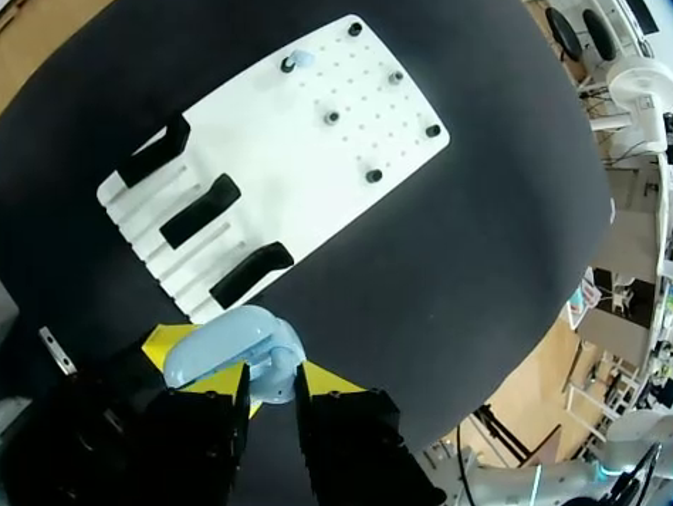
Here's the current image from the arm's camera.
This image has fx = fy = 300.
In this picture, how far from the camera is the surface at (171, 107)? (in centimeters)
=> About 20.5 cm
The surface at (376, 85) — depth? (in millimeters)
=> About 246 mm
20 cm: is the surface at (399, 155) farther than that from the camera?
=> Yes
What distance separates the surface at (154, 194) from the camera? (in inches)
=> About 8.1 in
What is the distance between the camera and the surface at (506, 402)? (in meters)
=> About 1.275 m
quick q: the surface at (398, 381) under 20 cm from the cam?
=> No
